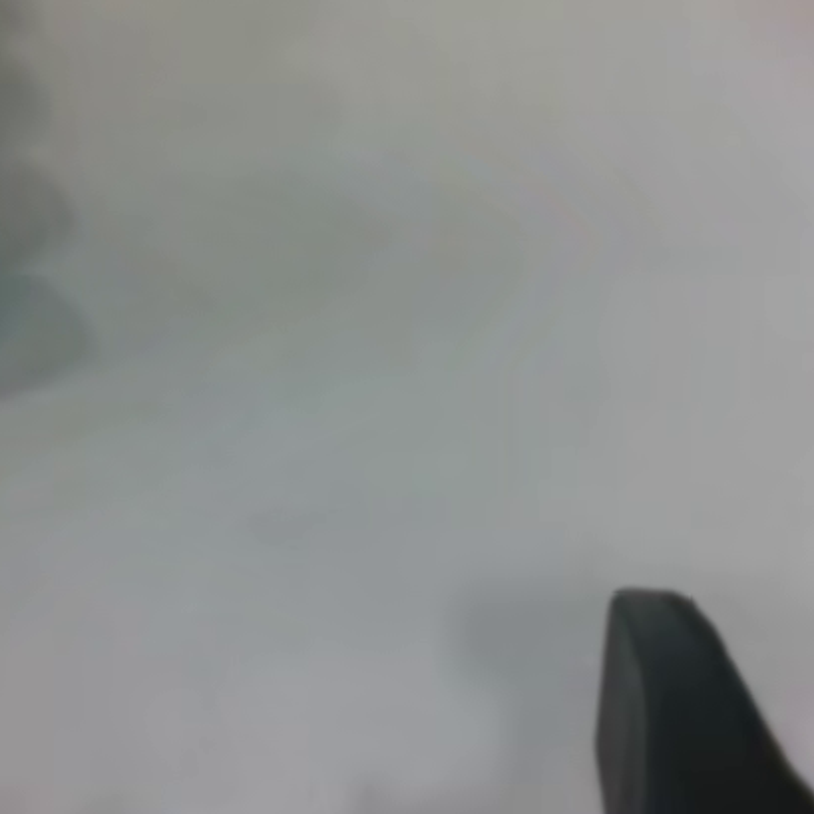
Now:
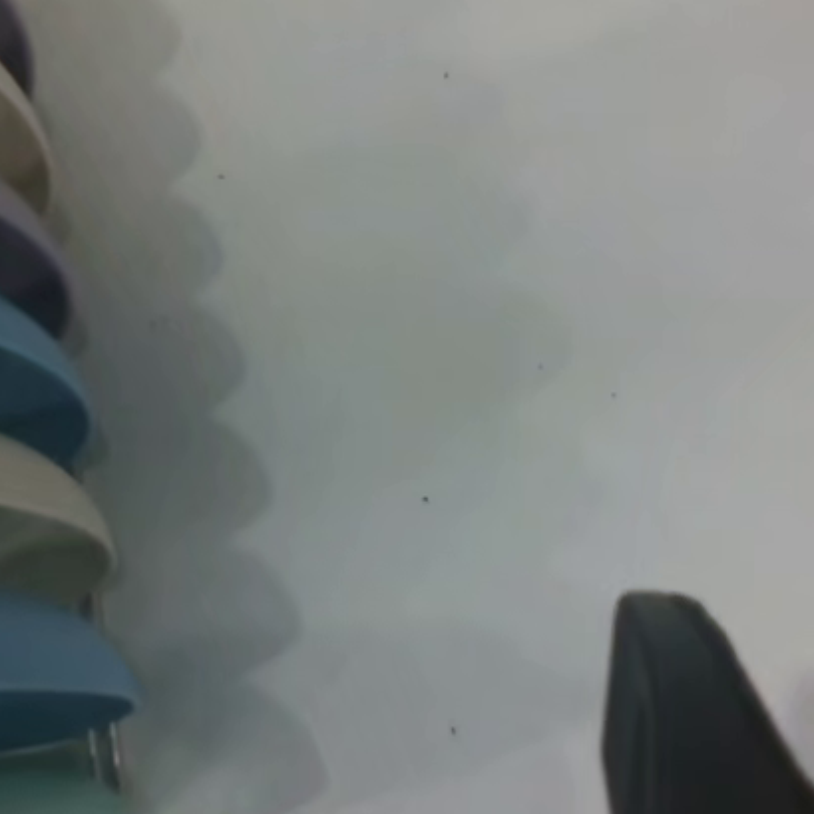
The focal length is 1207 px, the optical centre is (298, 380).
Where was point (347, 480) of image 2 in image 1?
[150, 117]
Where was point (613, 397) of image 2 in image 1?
[382, 60]
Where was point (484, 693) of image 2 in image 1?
[268, 281]
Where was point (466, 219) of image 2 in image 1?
out of view
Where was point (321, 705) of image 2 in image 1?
[118, 296]
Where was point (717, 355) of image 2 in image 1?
[461, 34]
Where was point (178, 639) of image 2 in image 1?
out of view
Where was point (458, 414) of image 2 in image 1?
[253, 68]
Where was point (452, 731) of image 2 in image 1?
[239, 311]
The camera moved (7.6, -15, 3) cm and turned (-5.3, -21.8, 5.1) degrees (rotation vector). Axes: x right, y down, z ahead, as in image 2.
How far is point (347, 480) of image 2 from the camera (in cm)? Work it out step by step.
Match in image 1: (150, 117)
Lens distortion: small
Corrected for the turn = (150, 117) rotated by (5.3, 21.8, -5.1) degrees = (589, -18)
Shift in y = -18 - 480 = -498 px
Pixels from centre = -18 - 380 = -398 px
Depth = (focal length · move down - pixels from centre · move ahead) / shift = (1207 · (-15) - (-398) · 3) / (-498) = (-18105 - (-1194)) / (-498) = -16911 / (-498) = 34.0 cm
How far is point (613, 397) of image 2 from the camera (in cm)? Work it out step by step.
Match in image 1: (382, 60)
Lens distortion: small
Corrected for the turn = (382, 60) rotated by (5.3, 21.8, -5.1) degrees = (852, -134)
Shift in y = -134 - 397 = -531 px
Pixels from centre = -134 - 380 = -514 px
Depth = (focal length · move down - pixels from centre · move ahead) / shift = (1207 · (-15) - (-514) · 3) / (-531) = (-18105 - (-1542)) / (-531) = -16563 / (-531) = 31.2 cm
